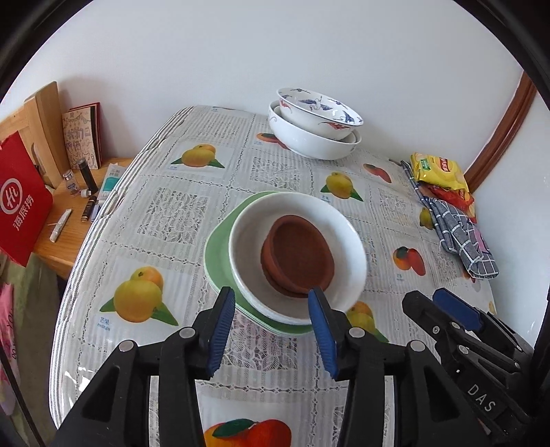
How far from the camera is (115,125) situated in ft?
1.420

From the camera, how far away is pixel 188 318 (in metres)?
0.184

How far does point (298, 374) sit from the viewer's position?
17.7 cm

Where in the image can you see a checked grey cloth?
(461, 234)

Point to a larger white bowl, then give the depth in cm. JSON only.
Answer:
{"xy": [309, 141], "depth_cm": 32.3}

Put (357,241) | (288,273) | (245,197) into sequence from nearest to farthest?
(288,273) < (357,241) < (245,197)

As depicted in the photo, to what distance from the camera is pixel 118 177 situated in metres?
0.418

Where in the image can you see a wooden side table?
(69, 220)

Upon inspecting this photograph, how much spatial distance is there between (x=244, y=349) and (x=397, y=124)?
2.073 ft

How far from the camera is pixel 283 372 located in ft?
0.574

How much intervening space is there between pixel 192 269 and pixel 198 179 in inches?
5.54

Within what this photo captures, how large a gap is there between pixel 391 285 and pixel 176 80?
0.621 metres

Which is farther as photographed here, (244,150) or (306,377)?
(244,150)

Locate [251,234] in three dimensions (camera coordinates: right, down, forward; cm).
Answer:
(-1.7, -0.4, 17.6)

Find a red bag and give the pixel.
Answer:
(21,206)

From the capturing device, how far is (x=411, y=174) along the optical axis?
48.4cm

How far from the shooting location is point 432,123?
16.54 inches

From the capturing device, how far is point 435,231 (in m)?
0.380

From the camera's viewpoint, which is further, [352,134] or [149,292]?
[352,134]

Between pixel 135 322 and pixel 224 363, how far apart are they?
9.5 centimetres

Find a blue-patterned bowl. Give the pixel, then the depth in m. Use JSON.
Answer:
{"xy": [320, 110], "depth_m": 0.415}

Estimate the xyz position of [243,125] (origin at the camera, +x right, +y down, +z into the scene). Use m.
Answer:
(-0.060, -0.247, 0.408)
